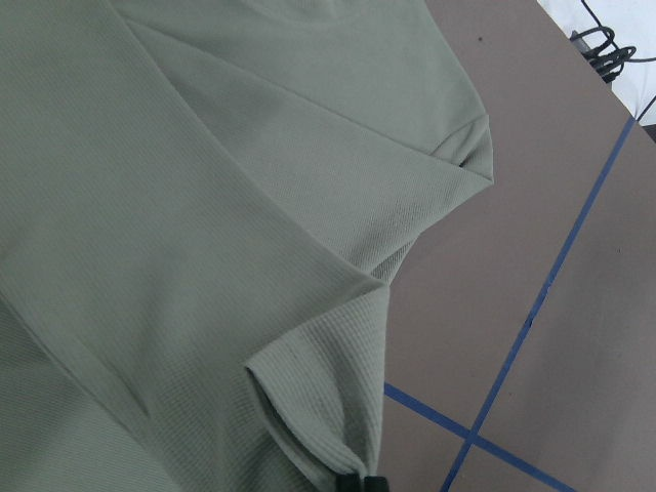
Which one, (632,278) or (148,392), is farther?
(632,278)

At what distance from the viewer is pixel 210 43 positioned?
0.35 m

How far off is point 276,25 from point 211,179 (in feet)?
0.56

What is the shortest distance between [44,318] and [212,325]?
8.5cm

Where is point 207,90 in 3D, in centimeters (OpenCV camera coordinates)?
(-9.0, -11.7, 35.4)

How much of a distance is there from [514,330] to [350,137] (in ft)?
0.87

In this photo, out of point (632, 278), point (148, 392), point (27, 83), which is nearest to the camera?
point (148, 392)

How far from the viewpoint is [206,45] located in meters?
0.35

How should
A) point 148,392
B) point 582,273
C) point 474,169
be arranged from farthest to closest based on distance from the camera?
point 582,273
point 474,169
point 148,392

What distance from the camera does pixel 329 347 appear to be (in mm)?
188

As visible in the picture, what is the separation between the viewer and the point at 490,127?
18.47 inches

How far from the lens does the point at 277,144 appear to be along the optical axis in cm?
37.6

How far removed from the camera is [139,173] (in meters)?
0.27

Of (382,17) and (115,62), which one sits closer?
(115,62)

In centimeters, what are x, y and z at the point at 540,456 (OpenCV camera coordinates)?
(23.1, 22.6, 51.7)

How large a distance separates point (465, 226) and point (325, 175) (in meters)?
0.16

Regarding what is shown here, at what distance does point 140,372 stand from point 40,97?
0.566 ft

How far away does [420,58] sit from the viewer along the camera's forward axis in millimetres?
433

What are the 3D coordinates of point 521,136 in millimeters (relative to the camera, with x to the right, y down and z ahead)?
(197, -114, 487)

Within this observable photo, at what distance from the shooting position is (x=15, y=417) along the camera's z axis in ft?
0.98

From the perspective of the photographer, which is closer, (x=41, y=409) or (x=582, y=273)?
(x=41, y=409)

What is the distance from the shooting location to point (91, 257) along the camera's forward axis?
0.25 metres

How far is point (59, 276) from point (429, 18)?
37.3 centimetres
